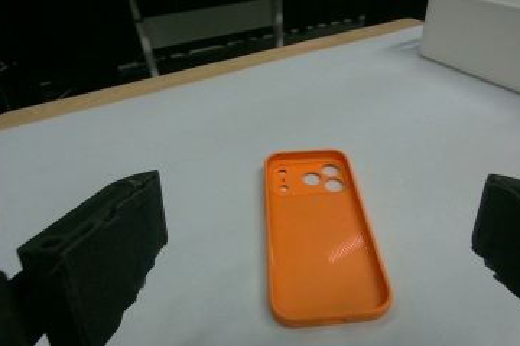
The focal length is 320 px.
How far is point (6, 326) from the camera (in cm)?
4.6
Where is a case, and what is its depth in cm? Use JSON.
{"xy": [324, 231], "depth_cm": 23.7}
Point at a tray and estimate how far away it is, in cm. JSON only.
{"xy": [512, 51], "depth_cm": 38.2}
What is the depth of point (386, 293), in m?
0.197
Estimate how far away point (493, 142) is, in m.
0.321
